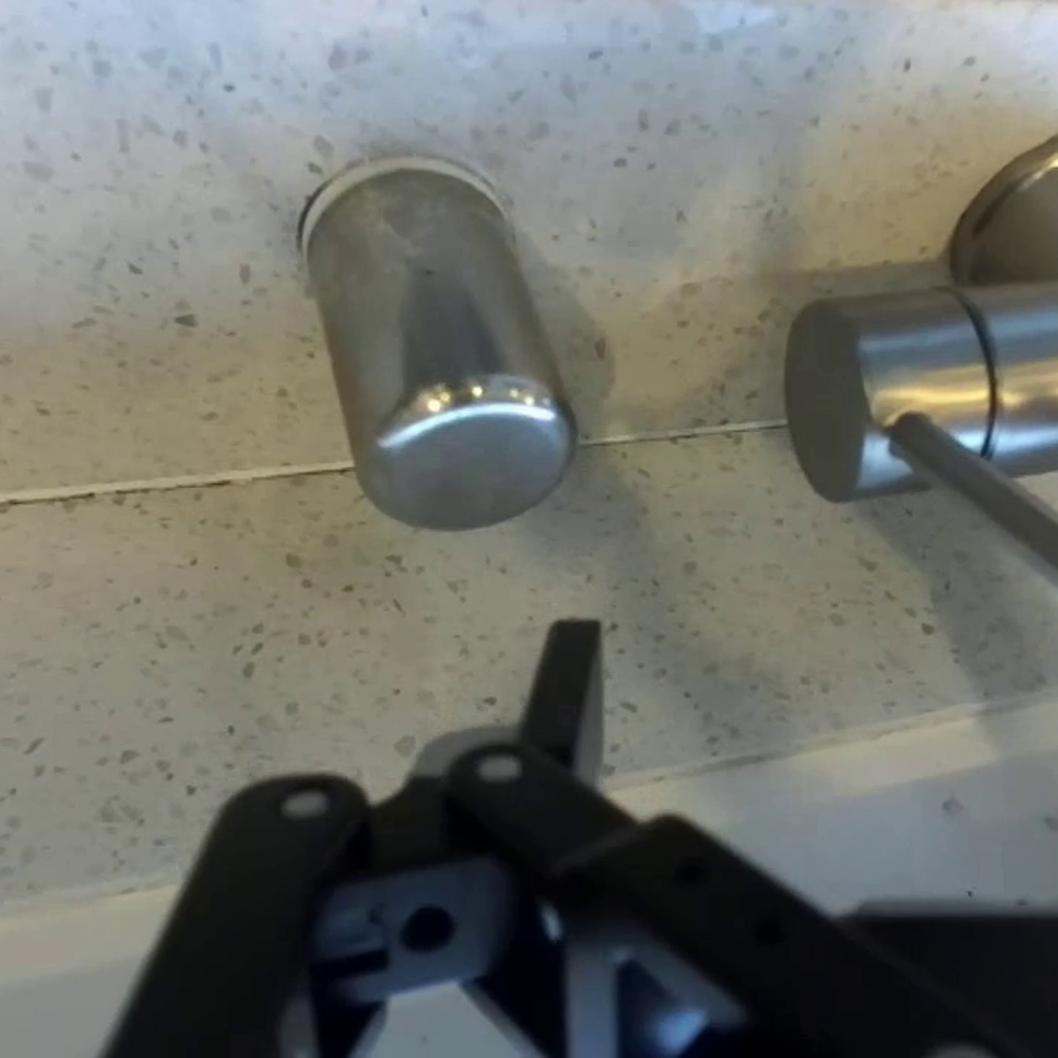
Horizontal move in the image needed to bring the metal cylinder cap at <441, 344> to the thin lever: right.
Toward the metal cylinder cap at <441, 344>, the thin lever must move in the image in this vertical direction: up.
